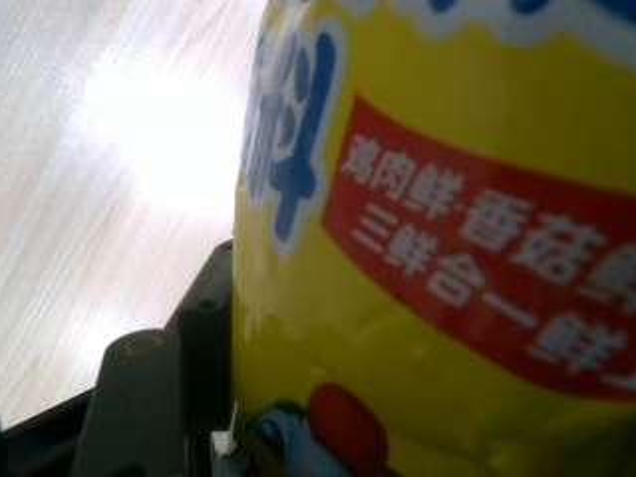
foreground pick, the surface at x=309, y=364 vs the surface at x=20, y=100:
the surface at x=309, y=364
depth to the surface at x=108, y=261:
26.8 centimeters
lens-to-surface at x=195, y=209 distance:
28.0 centimeters
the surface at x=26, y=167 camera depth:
18.4 centimeters
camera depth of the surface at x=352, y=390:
6.0 centimeters
